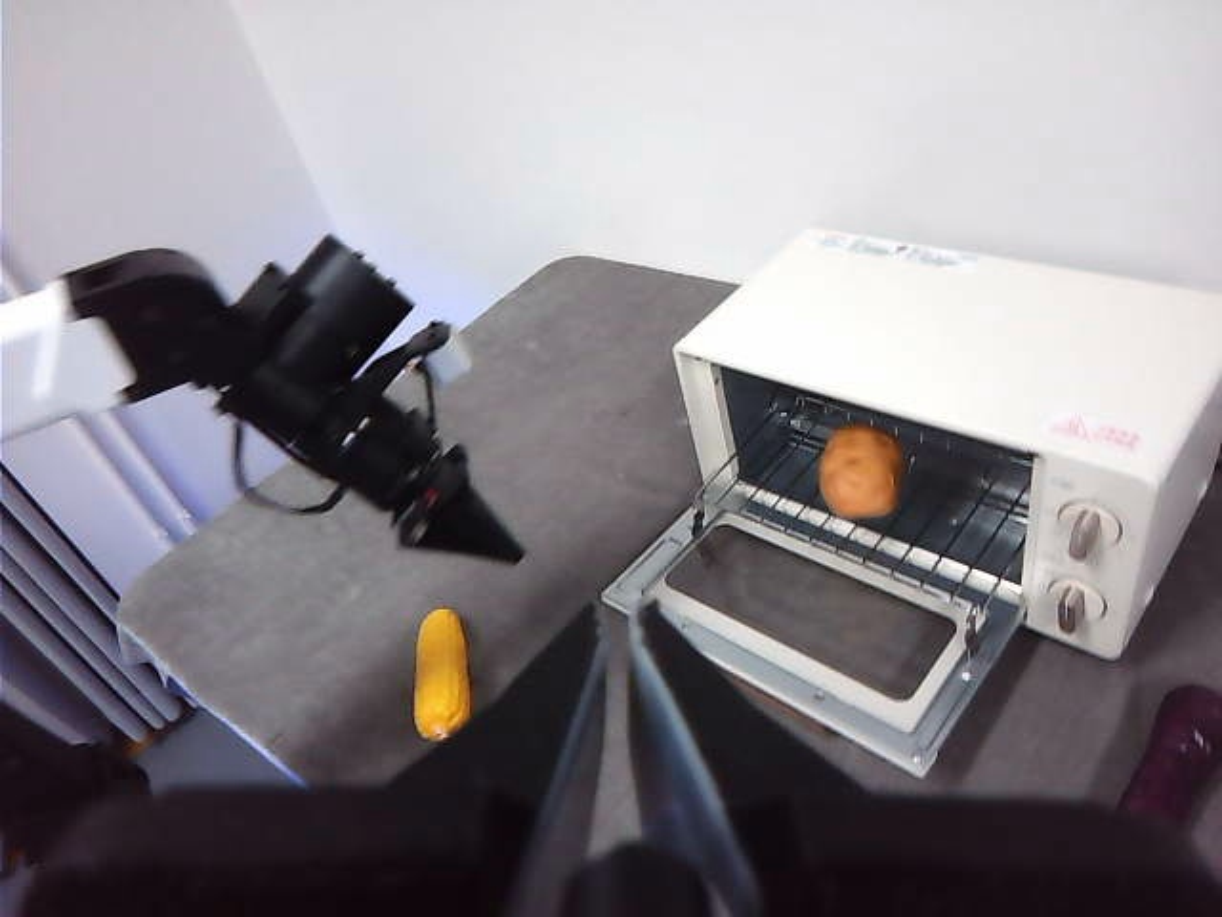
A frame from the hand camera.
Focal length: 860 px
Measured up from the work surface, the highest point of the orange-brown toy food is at 0.142 m.
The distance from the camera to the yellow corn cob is 0.691 m.
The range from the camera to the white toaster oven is 0.536 m.
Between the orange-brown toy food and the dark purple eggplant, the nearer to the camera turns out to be the dark purple eggplant.
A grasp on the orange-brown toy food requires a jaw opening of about 0.061 m.
